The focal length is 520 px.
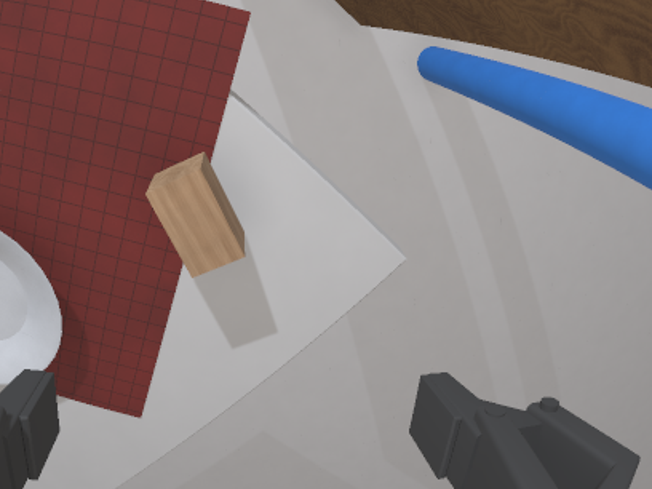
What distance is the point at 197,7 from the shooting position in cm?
31.9

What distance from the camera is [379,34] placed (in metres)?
1.202

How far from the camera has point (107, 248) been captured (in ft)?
1.259

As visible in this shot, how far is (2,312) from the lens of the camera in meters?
0.390

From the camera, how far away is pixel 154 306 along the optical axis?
412 millimetres

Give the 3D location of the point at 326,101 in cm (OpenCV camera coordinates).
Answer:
(0.9, -34.9, 125.3)

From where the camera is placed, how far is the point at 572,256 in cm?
158.7

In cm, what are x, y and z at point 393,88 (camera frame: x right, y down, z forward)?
(18.1, -38.3, 126.7)

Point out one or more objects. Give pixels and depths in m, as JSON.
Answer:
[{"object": "block", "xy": [197, 214], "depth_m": 0.338}]

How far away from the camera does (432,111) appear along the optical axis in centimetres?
130.8

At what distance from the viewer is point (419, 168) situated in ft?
4.494

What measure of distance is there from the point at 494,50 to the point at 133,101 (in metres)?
1.168
